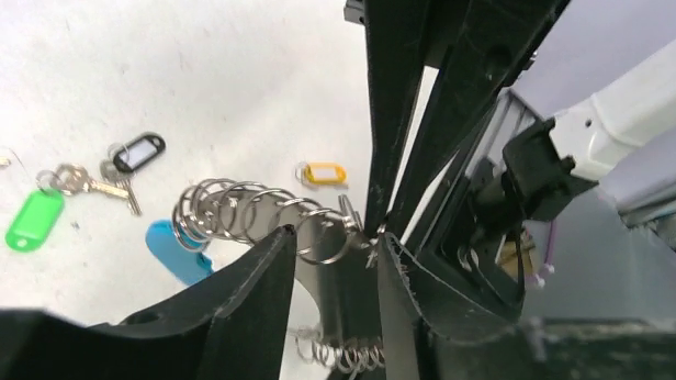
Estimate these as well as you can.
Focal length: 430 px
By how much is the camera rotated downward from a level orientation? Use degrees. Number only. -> 49
